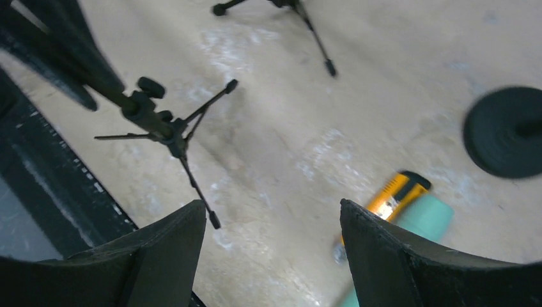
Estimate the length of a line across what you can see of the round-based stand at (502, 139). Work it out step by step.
True size ≈ 10.3 cm
Edge pixels: (502, 88), (502, 176)
Apparent size = 176 − 88 = 88 px
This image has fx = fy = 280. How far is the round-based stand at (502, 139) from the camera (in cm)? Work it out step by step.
Depth = focal length × true size ÷ apparent size = 280 × 10.3 ÷ 88 = 32.8 cm
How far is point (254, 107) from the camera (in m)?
0.382
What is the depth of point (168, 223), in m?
0.103
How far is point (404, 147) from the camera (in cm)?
34.7
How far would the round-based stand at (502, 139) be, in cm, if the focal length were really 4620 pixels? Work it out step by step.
Depth = focal length × true size ÷ apparent size = 4620 × 10.3 ÷ 88 = 540.8 cm
